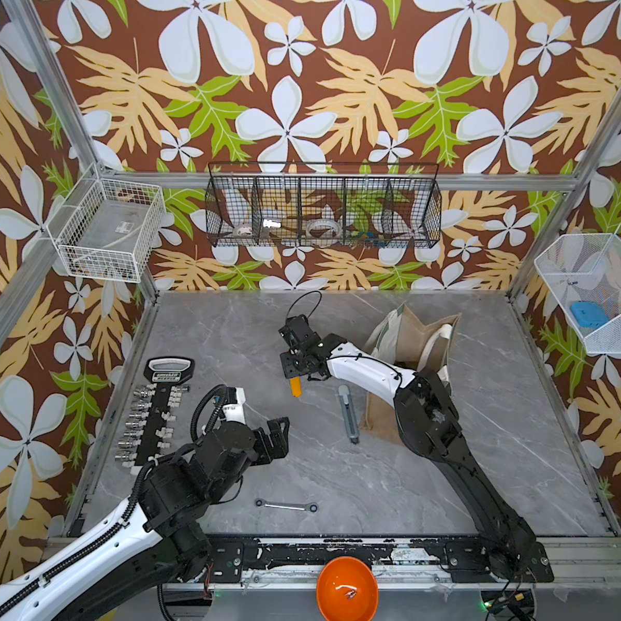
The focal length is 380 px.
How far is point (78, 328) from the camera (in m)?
0.883
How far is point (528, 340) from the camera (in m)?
1.172
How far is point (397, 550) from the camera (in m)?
0.773
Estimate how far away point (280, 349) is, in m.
1.094
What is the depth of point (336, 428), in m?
0.942
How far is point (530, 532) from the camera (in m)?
0.672
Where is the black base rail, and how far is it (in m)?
(262, 558), 0.761 m
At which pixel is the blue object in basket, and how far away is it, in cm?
(587, 314), 82.4 cm
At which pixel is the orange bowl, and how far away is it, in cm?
(346, 589), 72.0 cm
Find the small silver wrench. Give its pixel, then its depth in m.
(310, 507), 0.821 m
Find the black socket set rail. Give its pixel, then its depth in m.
(147, 424), 0.930 m
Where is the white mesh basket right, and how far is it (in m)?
(618, 298), 0.831 m
